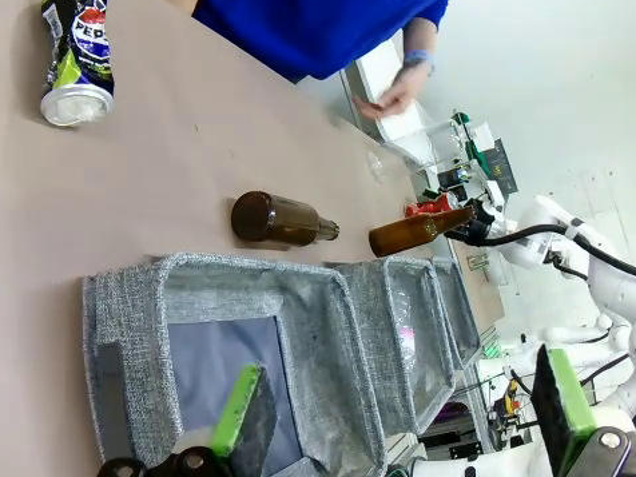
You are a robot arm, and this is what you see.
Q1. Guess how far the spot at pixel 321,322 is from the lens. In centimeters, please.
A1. 52.2 cm or so.

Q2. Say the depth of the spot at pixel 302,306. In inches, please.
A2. Roughly 20.7 in from the viewpoint.

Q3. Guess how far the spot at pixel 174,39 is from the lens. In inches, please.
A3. The spot at pixel 174,39 sits about 20.0 in away.

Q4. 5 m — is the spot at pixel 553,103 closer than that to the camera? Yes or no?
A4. Yes

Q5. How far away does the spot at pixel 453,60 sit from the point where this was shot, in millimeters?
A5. Approximately 2843 mm.

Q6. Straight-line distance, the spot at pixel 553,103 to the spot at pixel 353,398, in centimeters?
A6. Around 356.0 cm, point to point.

